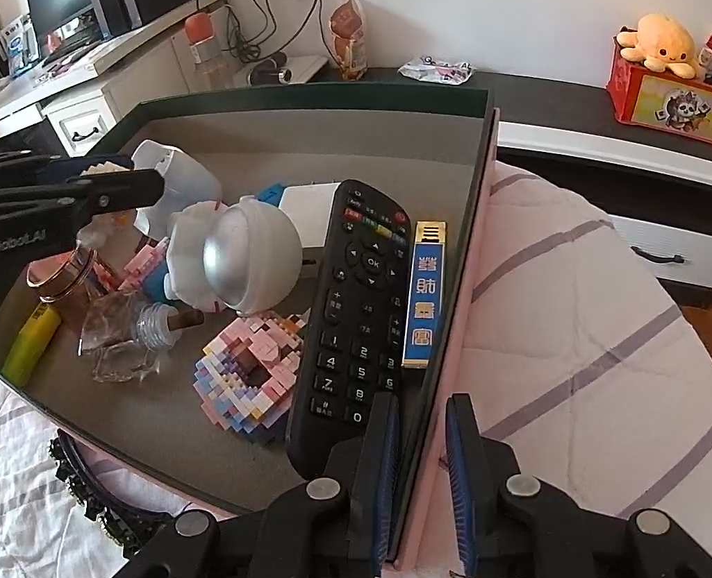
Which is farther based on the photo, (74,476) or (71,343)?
(71,343)

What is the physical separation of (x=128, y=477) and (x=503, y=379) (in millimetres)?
181

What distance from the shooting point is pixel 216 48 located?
95.0cm

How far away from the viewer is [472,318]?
0.190 meters

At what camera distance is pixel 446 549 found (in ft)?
0.434

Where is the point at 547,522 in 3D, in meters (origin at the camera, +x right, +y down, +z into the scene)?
(0.033, 0.042, 0.062)

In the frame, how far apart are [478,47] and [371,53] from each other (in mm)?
309

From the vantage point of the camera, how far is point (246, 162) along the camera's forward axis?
0.304 meters

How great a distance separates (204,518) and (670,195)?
1040mm

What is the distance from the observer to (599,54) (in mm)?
874

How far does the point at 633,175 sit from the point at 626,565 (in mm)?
970

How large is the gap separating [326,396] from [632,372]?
0.430ft

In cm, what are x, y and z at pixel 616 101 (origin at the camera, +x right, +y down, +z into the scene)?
(62.4, -47.6, 84.2)

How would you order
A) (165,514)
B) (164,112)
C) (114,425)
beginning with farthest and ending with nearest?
(164,112) → (114,425) → (165,514)

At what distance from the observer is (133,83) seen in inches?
33.56

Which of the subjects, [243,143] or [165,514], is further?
[243,143]

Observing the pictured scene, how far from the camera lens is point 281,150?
30.1cm

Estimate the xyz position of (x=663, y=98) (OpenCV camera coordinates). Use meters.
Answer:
(0.675, -0.447, 0.713)

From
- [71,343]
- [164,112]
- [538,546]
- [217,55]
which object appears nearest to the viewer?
[538,546]

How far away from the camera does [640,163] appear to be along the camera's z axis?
28.01 inches

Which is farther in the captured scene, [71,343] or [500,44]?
[500,44]

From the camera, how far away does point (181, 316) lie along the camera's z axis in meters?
0.197

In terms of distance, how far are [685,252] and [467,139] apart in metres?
0.910
